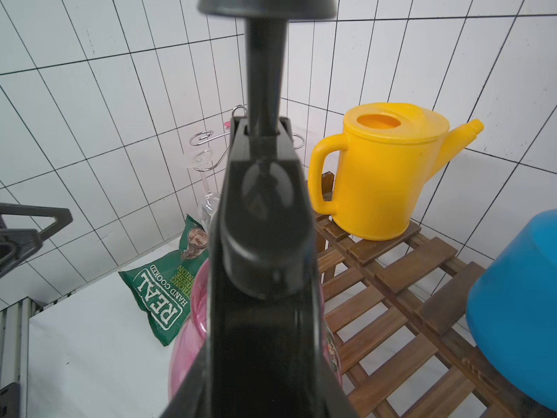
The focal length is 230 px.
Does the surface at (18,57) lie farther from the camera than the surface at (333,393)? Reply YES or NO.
YES
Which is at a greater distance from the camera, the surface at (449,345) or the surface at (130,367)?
Looks like the surface at (130,367).
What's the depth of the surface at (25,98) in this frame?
It's 38.9 centimetres away.
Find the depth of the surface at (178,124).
Around 60.5 centimetres.
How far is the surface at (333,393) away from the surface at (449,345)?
Close to 19.9 centimetres.
